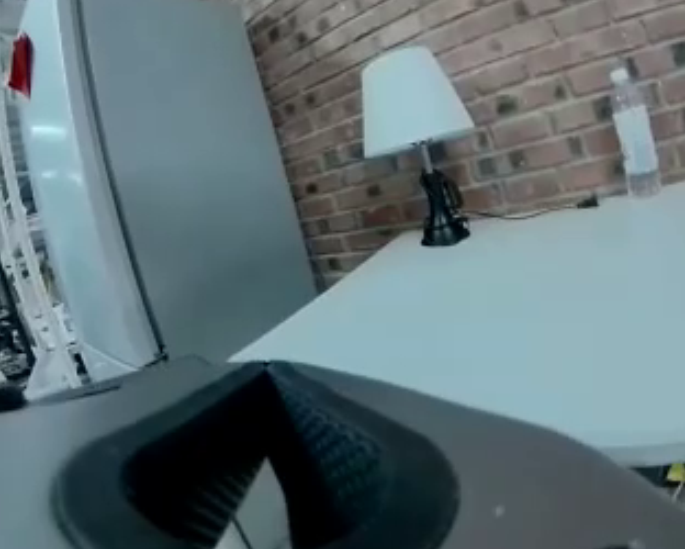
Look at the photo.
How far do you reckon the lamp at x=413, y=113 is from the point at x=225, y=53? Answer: roughly 545 millimetres
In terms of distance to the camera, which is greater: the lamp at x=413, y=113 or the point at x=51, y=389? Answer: the point at x=51, y=389
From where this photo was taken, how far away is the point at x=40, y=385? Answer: roughly 937 millimetres
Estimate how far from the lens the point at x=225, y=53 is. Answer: roughly 704 millimetres
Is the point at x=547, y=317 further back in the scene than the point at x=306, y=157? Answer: no
